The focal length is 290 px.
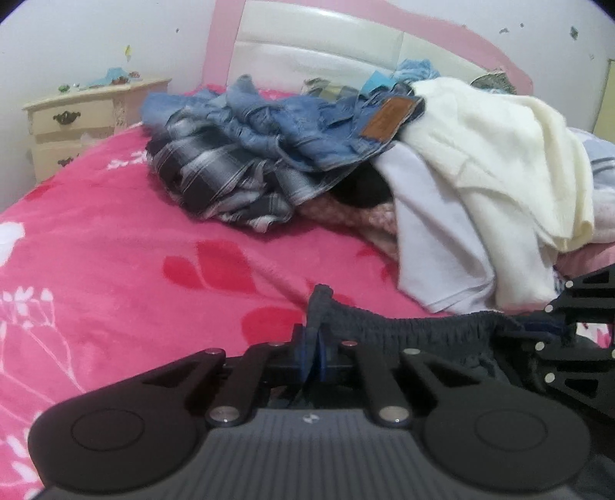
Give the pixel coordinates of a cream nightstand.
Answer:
(77, 119)

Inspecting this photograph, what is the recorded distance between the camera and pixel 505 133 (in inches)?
11.56

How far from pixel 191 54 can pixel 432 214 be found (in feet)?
4.20

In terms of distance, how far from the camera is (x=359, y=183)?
27.5cm

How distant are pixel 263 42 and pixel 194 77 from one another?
34.5 cm

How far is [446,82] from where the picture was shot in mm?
375

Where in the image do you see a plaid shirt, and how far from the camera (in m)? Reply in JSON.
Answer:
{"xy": [215, 177], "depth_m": 0.257}

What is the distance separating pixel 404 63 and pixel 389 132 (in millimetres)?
902

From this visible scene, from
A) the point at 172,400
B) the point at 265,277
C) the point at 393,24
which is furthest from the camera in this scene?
the point at 393,24

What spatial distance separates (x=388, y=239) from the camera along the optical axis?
287mm

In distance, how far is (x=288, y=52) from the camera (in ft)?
3.00

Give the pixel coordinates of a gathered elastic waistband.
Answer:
[423,330]

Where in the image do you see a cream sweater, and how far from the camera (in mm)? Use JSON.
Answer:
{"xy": [499, 154], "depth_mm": 289}

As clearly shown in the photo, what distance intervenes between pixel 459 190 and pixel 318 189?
0.438ft

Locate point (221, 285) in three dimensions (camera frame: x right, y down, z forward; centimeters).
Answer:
(-7.0, 1.6, 22.1)

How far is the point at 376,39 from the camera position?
0.89 m

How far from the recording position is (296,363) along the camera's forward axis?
0.318ft

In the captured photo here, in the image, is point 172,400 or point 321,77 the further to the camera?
point 321,77

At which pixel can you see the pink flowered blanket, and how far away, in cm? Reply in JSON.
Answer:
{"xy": [115, 238], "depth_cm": 22.9}

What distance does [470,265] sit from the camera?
242 mm

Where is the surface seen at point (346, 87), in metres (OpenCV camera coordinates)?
(0.135, -0.639, 0.890)

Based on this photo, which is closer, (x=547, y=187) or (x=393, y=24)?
(x=547, y=187)

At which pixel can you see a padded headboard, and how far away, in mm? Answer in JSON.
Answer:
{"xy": [326, 50], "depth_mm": 913}
